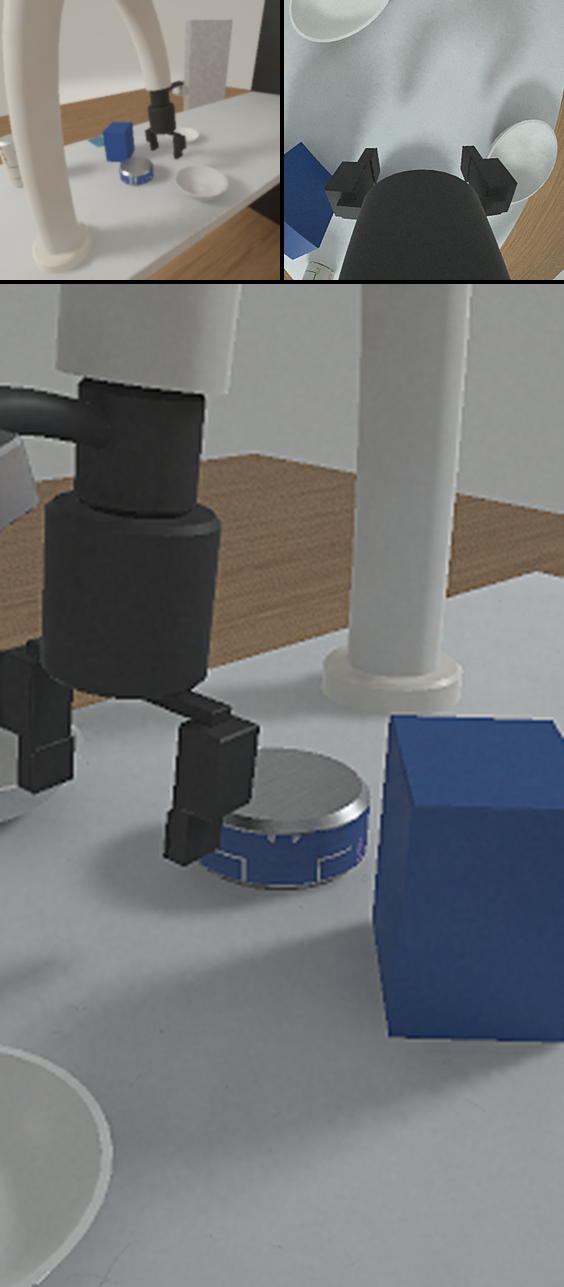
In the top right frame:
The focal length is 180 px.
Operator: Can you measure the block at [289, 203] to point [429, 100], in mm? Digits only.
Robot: 165
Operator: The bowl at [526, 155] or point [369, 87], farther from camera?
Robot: bowl at [526, 155]
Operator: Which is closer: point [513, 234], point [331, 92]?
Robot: point [331, 92]
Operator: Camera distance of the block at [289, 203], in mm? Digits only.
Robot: 114
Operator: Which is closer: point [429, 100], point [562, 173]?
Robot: point [429, 100]
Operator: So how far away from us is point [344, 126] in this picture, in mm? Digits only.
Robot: 173
